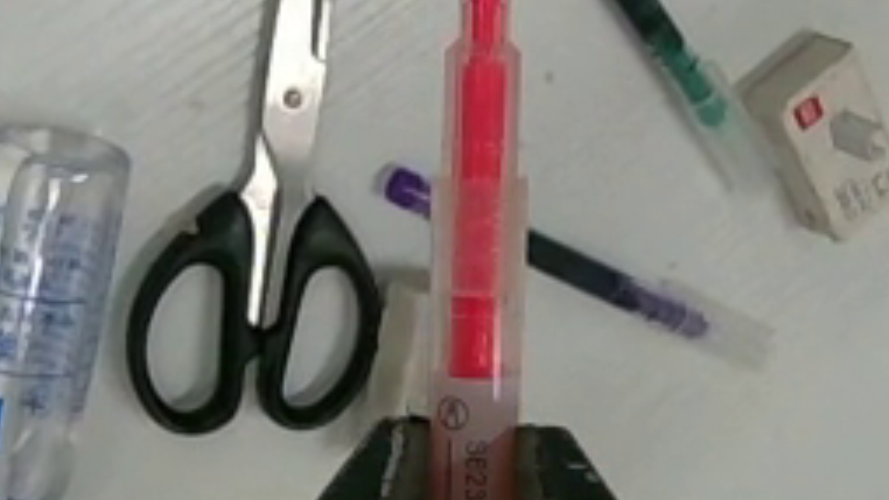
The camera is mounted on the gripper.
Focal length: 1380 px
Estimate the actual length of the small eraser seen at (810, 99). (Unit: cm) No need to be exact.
6 cm
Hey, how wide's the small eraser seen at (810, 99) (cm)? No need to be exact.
3 cm
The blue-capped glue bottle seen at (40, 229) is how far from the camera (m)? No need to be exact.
0.28 m
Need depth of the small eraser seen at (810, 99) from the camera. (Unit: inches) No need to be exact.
15 in
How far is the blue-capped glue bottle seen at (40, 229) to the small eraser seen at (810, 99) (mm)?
209 mm
